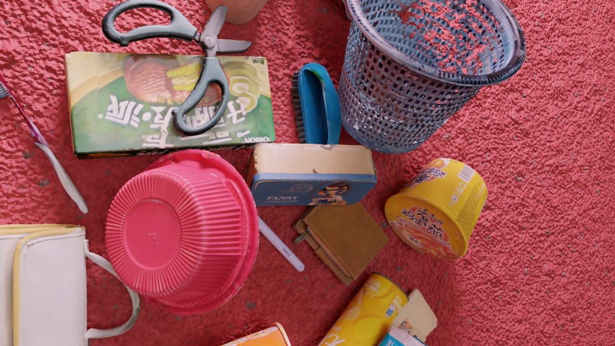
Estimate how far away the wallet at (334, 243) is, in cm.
66.5
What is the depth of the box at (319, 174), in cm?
59.7
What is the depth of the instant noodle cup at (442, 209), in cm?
69.3
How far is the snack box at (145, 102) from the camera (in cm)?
54.9
